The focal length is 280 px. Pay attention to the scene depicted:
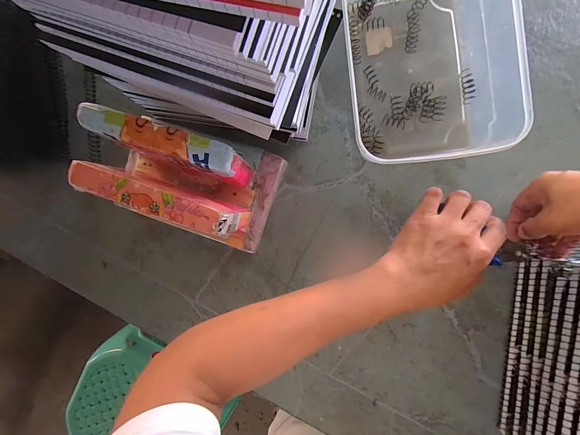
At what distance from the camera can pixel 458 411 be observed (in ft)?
1.049

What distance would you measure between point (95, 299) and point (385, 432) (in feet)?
1.357

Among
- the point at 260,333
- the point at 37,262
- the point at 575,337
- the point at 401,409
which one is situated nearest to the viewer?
the point at 260,333

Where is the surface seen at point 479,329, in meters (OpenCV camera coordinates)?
(0.216, 0.128, 0.317)

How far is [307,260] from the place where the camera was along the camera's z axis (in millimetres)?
340

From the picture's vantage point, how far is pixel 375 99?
0.325 metres

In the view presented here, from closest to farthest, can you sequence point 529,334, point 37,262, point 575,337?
point 575,337, point 529,334, point 37,262

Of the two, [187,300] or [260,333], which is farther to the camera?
[187,300]

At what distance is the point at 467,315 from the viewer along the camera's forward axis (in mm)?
318

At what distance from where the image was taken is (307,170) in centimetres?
34.5

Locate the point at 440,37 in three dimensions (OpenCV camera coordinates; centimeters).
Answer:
(17.7, -21.2, 32.8)

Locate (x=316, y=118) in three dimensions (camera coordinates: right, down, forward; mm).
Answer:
(33, -123, 345)

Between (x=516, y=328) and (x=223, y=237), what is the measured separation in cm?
34.1

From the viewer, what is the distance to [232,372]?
0.204 meters

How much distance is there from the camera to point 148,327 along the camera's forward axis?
36.2 centimetres

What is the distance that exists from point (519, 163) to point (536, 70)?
0.110 meters

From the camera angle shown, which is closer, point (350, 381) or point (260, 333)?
point (260, 333)

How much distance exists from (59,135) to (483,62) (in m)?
0.534

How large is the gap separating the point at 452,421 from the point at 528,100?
34.8 cm

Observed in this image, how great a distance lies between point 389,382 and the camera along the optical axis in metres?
0.327

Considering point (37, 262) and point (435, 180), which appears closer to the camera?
point (435, 180)

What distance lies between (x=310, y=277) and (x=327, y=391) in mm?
137

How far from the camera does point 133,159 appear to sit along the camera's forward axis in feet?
1.166
